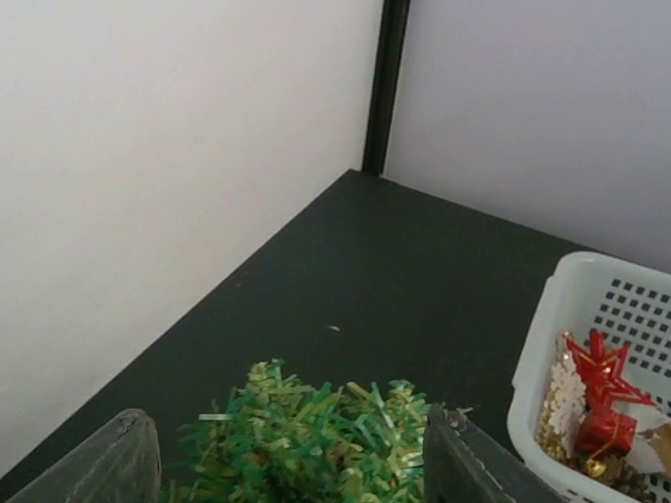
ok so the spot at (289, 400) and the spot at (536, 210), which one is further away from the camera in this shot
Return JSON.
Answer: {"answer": "spot at (536, 210)"}
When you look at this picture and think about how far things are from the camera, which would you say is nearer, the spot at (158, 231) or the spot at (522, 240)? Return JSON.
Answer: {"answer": "spot at (158, 231)"}
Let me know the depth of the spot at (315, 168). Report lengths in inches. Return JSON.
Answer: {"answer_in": 28.8}
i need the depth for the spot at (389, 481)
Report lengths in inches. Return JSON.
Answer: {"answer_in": 7.0}
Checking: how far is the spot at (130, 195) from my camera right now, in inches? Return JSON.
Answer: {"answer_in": 17.2}
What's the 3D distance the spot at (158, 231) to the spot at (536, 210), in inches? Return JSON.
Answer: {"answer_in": 21.9}
